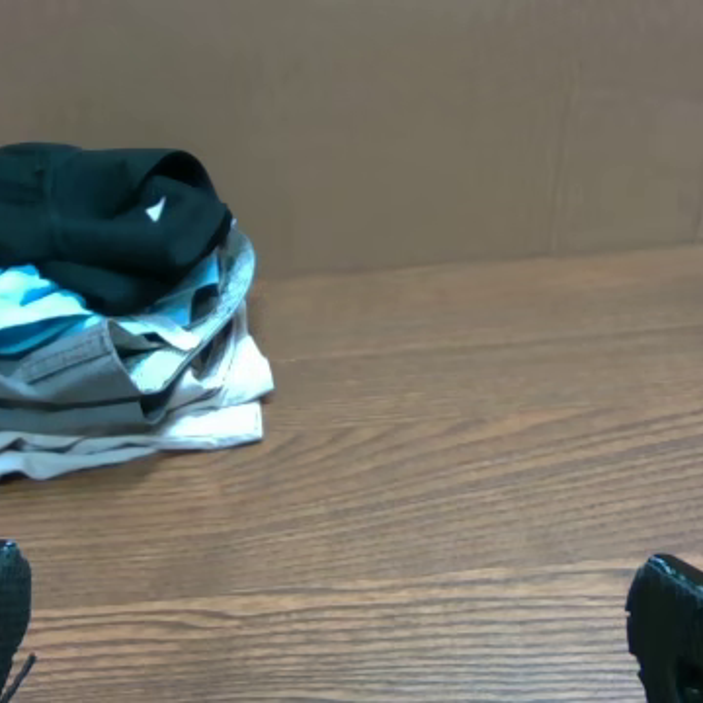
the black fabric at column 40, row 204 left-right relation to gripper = left
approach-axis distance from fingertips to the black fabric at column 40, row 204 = 339 millimetres
